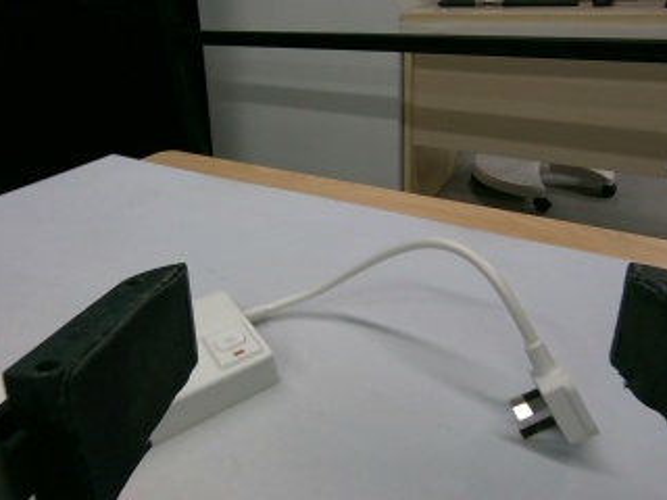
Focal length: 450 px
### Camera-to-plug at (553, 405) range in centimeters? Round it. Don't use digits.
Twenty-two centimetres

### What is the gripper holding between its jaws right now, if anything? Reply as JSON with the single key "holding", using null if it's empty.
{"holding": null}

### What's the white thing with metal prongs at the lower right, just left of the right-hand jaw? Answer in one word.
Plug

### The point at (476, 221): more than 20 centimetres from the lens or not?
Yes

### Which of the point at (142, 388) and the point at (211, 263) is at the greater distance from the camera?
The point at (211, 263)

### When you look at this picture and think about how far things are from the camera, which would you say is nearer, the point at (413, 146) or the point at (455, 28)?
The point at (455, 28)

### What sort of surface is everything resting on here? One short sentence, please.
Things are resting on a tabletop with a plain white covering and a light wooden edge.

